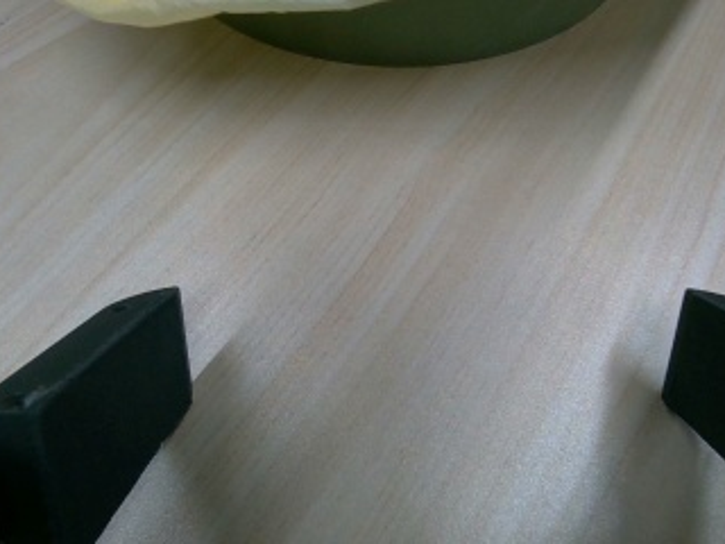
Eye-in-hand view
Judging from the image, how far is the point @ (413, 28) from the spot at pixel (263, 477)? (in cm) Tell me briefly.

Roughly 10.9 cm.

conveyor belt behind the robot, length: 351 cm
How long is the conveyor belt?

351 cm

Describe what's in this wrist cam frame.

Two dark gripper fingers are open over a light wood-grain surface, with the curved edge of a dark green object and something pale yellow at the top.

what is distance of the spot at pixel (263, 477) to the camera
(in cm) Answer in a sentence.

I'd say 9.2 cm.

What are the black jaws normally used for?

They're used for gripping and holding objects.

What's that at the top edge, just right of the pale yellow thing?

It's a dark green object with a rounded edge, mostly cut off by the frame.

